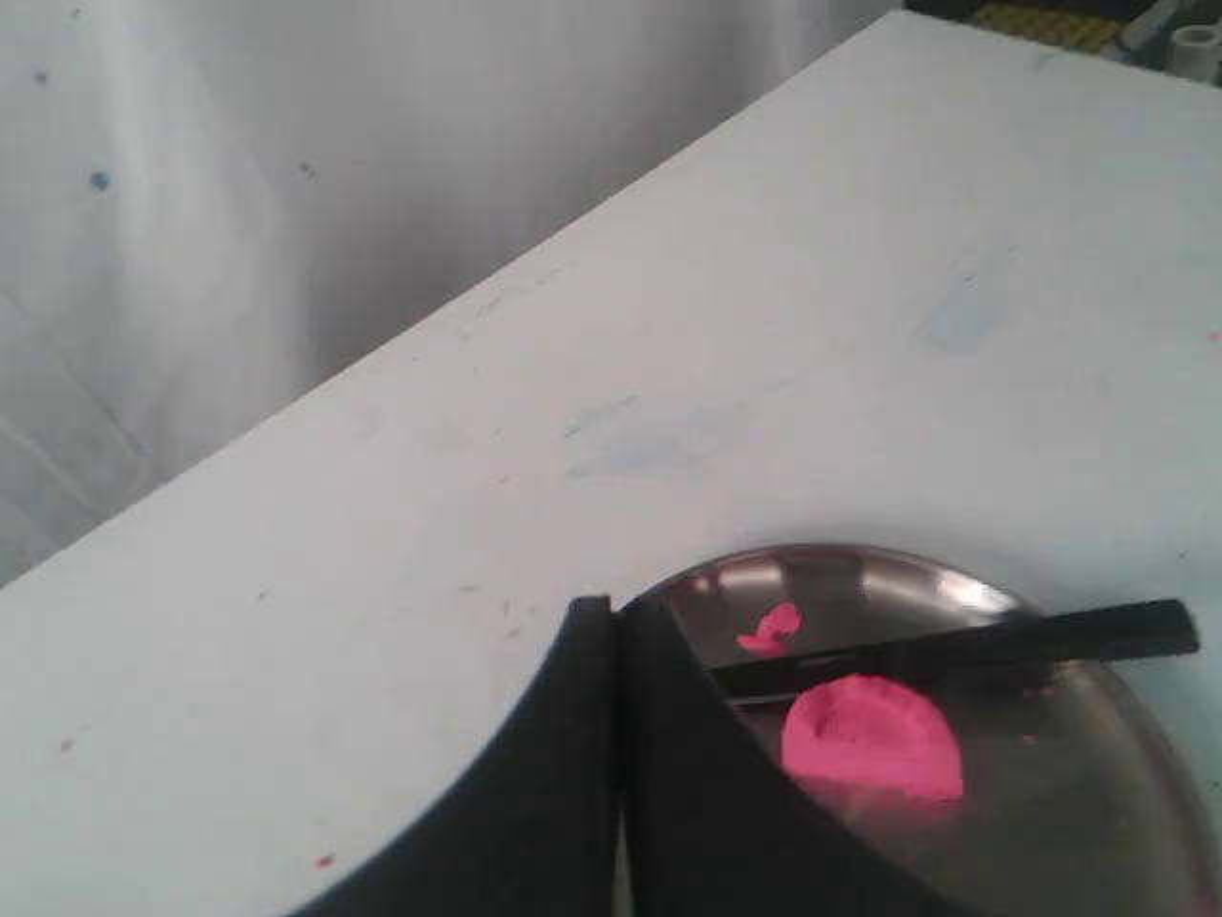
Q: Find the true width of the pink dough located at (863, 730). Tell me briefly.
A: The pink dough located at (863, 730): about 0.041 metres.
